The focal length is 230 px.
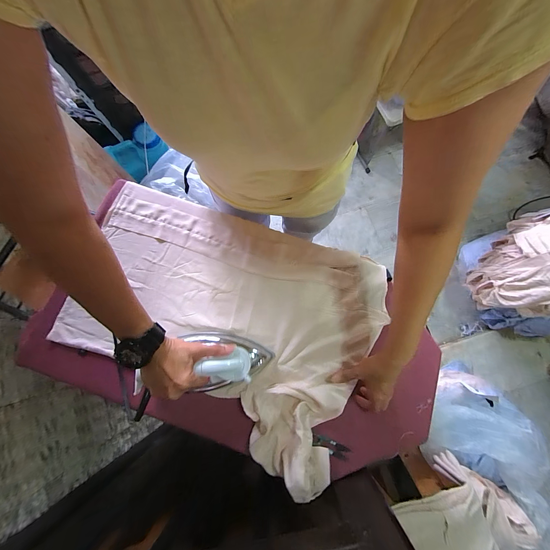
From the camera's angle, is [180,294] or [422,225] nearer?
[422,225]

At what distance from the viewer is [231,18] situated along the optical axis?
0.16 meters

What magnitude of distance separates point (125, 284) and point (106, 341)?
0.818 ft

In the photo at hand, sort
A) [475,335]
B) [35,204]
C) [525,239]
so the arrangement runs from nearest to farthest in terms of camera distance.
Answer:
[35,204]
[525,239]
[475,335]

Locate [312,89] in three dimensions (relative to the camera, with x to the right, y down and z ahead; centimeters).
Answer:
(3.2, -15.6, 19.6)

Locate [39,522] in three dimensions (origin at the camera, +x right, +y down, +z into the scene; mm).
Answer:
(-512, 540, 509)

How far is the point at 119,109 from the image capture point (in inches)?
51.38

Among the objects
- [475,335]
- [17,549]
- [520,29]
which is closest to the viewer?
[520,29]

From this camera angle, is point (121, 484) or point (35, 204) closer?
point (35, 204)

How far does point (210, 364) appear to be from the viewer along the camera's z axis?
0.38 m

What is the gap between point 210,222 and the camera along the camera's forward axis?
56.4 centimetres

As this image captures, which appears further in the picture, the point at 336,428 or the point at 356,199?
the point at 356,199

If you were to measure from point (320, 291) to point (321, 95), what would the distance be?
37.8 cm

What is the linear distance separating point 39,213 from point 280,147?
27.0cm

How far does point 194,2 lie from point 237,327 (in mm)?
458

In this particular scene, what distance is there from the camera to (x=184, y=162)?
3.395ft

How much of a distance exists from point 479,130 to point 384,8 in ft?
0.41

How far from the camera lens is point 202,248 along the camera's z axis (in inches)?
21.55

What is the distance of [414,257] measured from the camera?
33.5 centimetres

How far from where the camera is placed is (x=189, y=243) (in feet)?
1.81

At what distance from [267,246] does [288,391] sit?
311 millimetres

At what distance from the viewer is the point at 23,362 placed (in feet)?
1.51

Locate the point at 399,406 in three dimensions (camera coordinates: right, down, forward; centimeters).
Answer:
(25.6, 27.1, 48.0)
